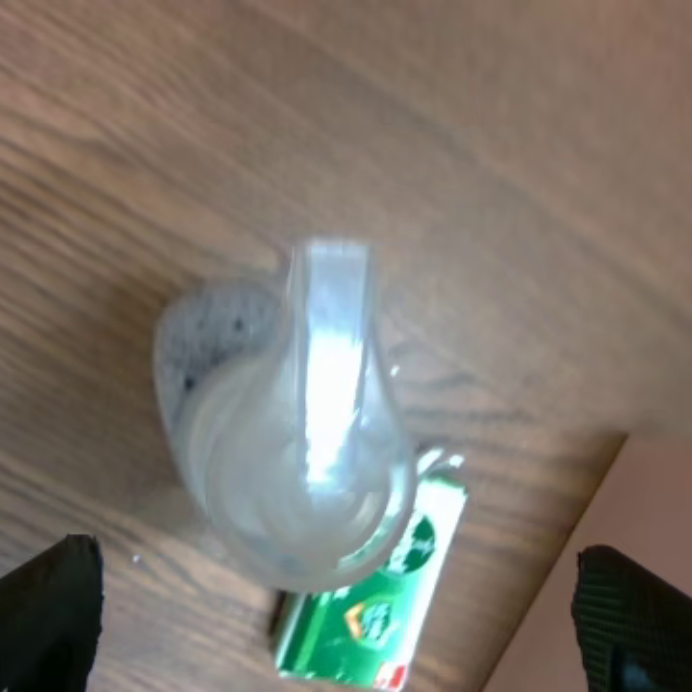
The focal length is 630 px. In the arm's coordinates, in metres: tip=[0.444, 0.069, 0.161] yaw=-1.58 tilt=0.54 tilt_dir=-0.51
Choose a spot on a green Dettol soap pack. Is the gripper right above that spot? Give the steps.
Green Dettol soap pack: at (348, 631)
Going straight down, the gripper lands at: (228, 431)
Gap right in the picture ≈ 0.045 m
Gap up in the picture ≈ -0.077 m
Picture right, in the arm's axes = (cos(yaw), sin(yaw)) = (cos(-1.58), sin(-1.58)) = (-0.009, -1.000)
Picture up, in the arm's axes = (-sin(yaw), cos(yaw)) = (1.000, -0.009)
Move = gap right × picture right + gap up × picture up = 0.045 × (-0.009, -1.000) + (-0.077) × (1.000, -0.009) = (-0.077, -0.044) m
Goal = tip + move = (0.444, 0.069) + (-0.077, -0.044) = (0.367, 0.025) m
Length of the move = √((-0.077)² + (-0.044)²) = 0.089 m
Lined up (within 0.02 m)? 0.089 ≥ 0.02, so no
